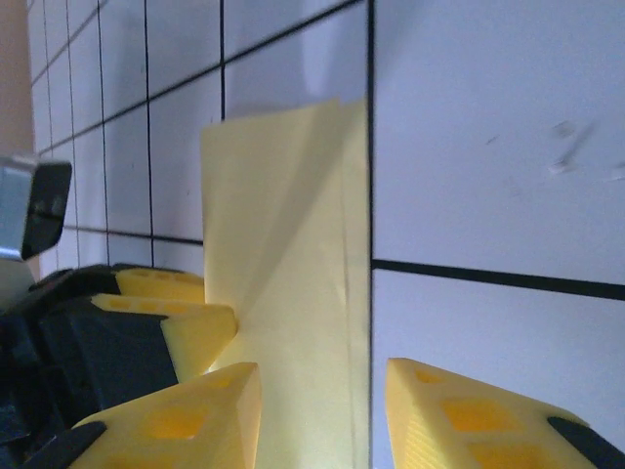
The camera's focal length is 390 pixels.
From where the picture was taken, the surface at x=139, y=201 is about 12 inches away.
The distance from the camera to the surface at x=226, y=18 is 8 inches.
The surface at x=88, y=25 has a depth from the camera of 14 inches.
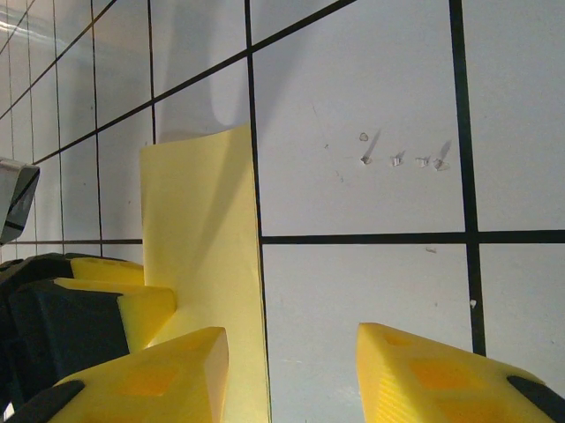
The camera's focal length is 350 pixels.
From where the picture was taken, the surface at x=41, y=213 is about 17 inches away.
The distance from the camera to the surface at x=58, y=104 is 15 inches.
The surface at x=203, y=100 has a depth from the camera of 8 inches.
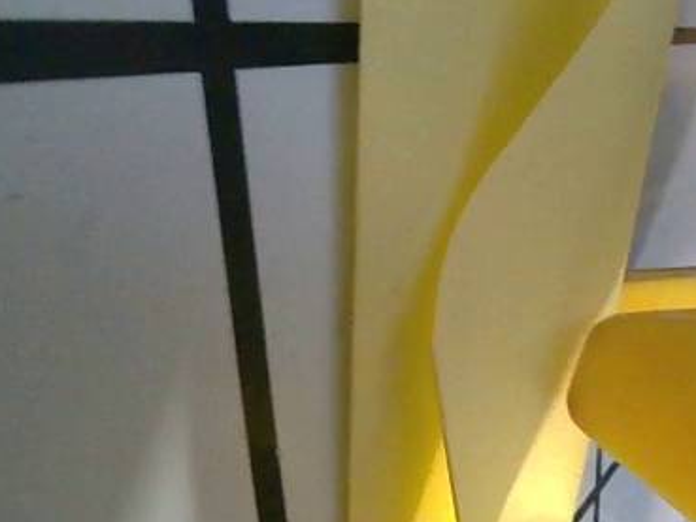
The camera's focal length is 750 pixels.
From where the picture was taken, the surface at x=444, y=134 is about 4 inches away.
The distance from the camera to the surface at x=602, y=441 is 4 inches.
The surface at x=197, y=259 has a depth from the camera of 3 inches.
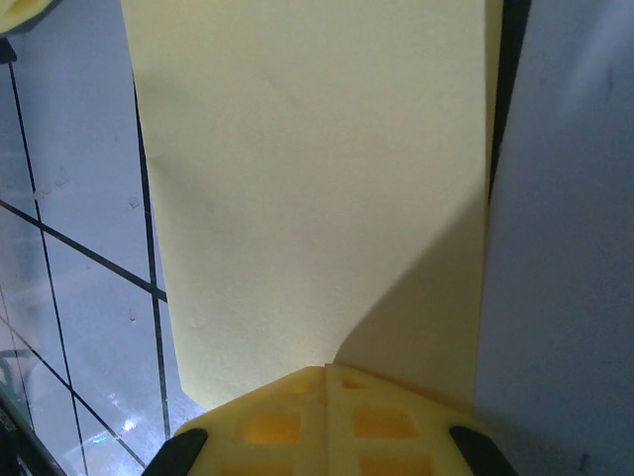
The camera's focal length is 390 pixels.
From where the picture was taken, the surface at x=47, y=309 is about 9 inches away.
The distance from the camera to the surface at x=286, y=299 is 4 inches.
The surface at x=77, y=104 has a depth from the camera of 5 inches.
